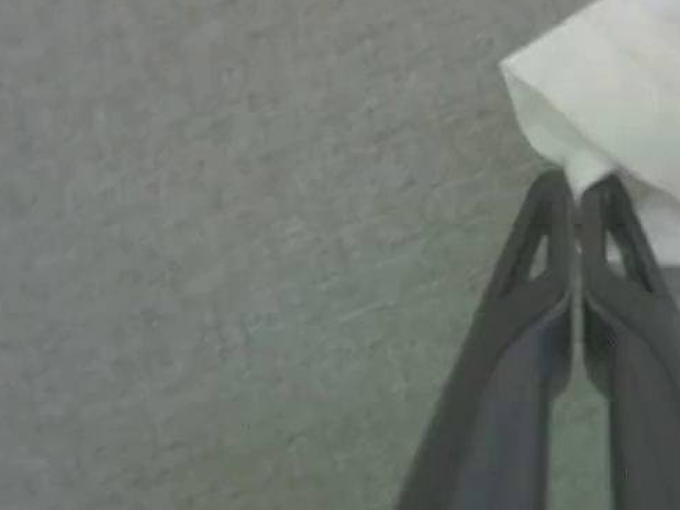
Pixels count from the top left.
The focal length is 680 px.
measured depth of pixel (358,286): 142mm
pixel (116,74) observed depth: 168mm
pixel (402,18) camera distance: 140mm
